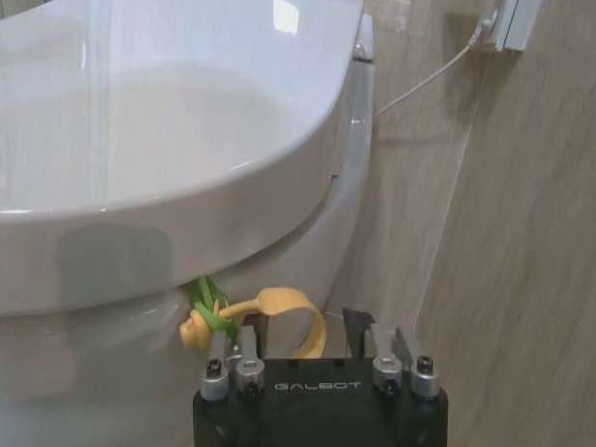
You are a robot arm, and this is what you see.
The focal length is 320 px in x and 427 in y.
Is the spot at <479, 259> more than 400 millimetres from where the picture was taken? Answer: Yes
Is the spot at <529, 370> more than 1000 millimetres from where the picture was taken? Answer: No
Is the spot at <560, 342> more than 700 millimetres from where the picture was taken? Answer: No
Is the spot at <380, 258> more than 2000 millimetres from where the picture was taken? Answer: No
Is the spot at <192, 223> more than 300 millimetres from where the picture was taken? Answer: No
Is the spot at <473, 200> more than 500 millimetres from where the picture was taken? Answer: Yes
